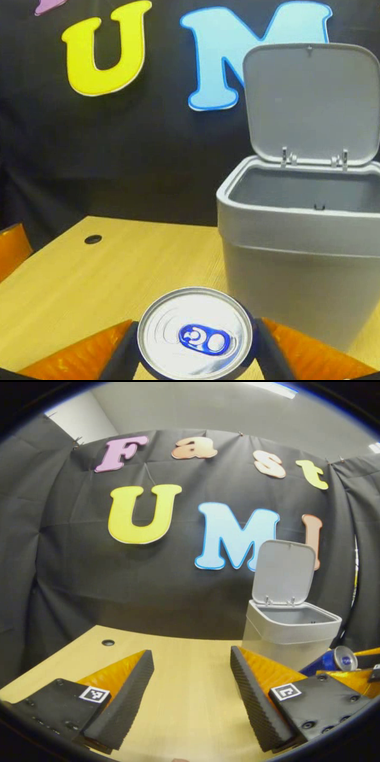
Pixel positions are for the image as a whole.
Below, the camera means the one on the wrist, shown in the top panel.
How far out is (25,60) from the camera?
720mm

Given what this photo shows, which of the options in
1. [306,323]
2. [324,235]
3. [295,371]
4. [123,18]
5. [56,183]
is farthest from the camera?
[56,183]

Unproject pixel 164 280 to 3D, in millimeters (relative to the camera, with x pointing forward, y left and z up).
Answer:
(487, 49, -194)

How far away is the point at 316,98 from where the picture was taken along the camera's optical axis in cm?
32.4

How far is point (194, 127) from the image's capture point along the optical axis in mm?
639

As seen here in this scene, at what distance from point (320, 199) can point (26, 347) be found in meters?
0.54

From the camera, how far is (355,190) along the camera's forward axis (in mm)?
348

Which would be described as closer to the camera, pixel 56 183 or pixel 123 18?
pixel 123 18

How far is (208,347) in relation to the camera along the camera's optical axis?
11.0cm

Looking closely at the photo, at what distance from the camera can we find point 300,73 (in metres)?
0.31

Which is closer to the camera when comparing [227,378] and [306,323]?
[227,378]

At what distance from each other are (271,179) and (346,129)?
0.14m

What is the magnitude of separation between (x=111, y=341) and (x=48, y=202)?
87.7 cm

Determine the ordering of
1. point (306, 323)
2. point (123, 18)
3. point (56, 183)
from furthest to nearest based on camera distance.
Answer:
point (56, 183), point (123, 18), point (306, 323)

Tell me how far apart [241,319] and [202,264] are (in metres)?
0.43

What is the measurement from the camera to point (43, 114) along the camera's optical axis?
768 millimetres

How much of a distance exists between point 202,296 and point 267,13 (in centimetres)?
64.3

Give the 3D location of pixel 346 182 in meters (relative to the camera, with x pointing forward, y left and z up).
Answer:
(0.350, -0.227, 0.017)

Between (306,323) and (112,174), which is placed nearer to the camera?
(306,323)

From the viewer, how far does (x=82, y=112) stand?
0.72 metres

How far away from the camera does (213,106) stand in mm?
591

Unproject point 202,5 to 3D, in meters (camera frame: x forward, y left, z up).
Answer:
(0.514, -0.026, 0.512)

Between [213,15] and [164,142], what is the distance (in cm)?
38.5
